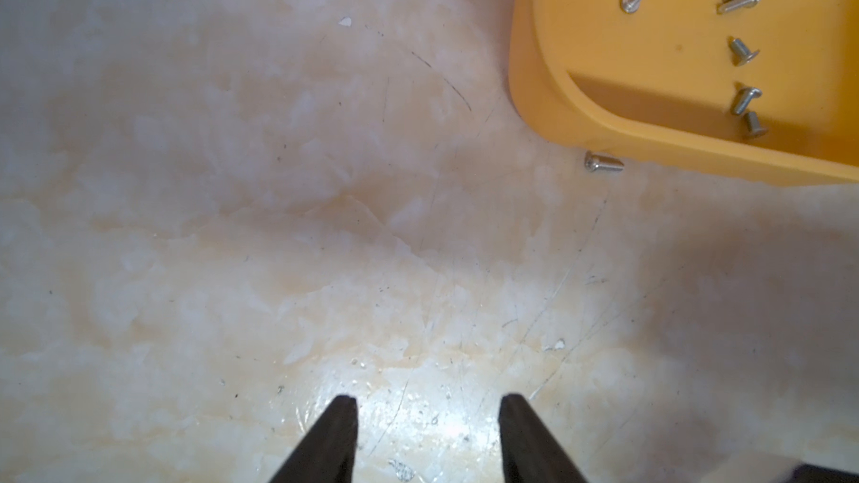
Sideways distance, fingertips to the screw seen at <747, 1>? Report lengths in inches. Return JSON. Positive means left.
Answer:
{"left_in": -8.2}
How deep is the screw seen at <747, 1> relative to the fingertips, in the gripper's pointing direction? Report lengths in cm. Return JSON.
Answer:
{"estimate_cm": 18.3}
